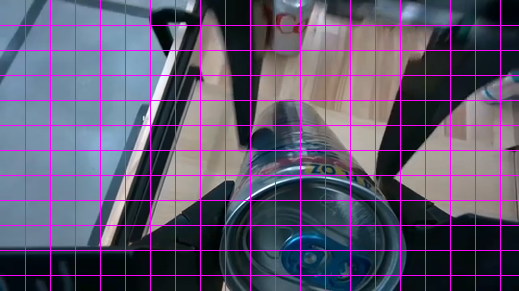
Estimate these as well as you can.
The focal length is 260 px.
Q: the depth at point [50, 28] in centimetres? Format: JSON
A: {"answer_cm": 154.1}
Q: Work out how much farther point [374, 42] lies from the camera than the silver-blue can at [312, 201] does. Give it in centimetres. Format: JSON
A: {"answer_cm": 46.6}
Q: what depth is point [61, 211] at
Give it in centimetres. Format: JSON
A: {"answer_cm": 125.1}
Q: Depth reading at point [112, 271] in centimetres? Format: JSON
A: {"answer_cm": 3.5}
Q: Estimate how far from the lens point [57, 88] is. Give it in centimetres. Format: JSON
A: {"answer_cm": 143.0}
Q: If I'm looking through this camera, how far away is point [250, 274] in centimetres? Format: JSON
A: {"answer_cm": 7.6}
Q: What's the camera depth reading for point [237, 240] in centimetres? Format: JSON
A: {"answer_cm": 7.3}
